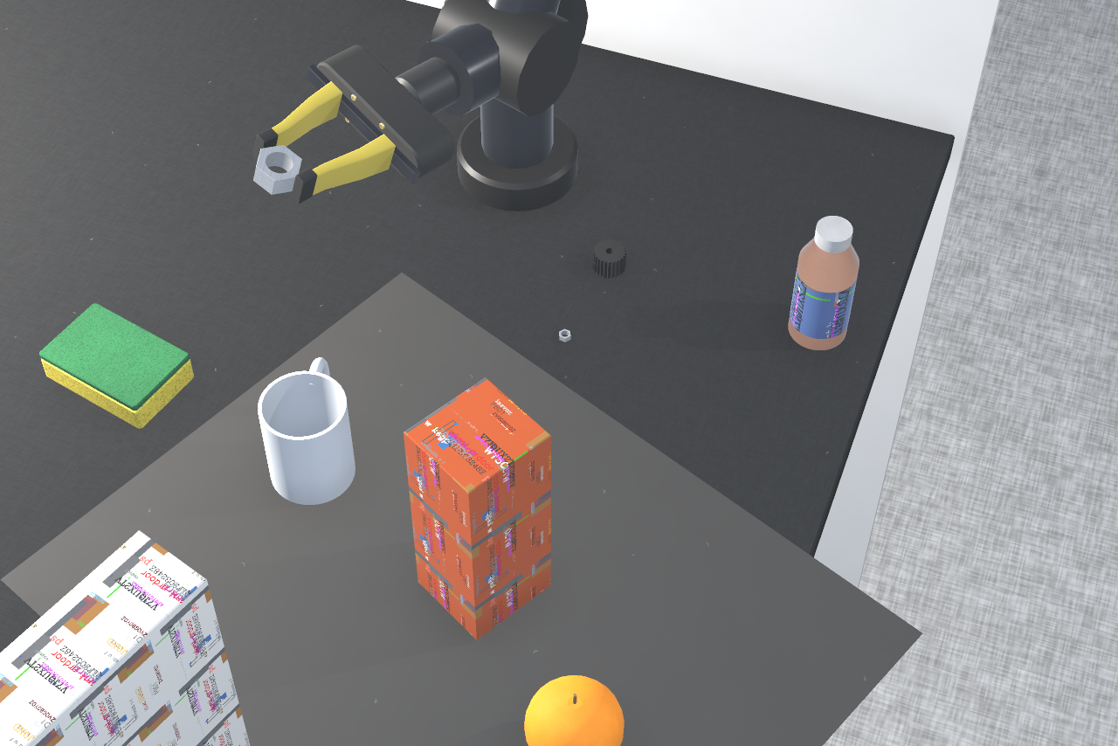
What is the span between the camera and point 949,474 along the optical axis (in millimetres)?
2550

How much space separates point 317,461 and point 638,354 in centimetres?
30.6

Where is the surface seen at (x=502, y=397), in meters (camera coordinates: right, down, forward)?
(-0.040, 0.017, 1.270)

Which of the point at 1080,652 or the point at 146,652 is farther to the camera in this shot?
the point at 1080,652

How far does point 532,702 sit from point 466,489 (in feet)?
0.554

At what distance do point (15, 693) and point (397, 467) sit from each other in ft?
1.677

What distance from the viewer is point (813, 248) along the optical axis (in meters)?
1.484

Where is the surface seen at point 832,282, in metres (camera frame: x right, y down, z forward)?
(0.225, -0.074, 1.485)

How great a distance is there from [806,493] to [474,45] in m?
0.449

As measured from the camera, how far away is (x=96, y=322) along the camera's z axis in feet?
5.005

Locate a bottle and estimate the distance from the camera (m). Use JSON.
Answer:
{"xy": [824, 286], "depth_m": 1.489}

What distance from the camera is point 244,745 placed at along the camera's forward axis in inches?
46.77

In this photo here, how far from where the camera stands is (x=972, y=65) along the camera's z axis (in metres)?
1.658

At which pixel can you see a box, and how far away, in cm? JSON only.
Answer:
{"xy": [480, 506], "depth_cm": 124.0}

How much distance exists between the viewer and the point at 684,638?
4.475ft

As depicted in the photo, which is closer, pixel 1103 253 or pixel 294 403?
pixel 294 403

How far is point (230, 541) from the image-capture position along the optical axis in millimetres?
1419

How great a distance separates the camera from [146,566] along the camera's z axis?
1.048 meters

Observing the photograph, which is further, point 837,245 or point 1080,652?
point 1080,652
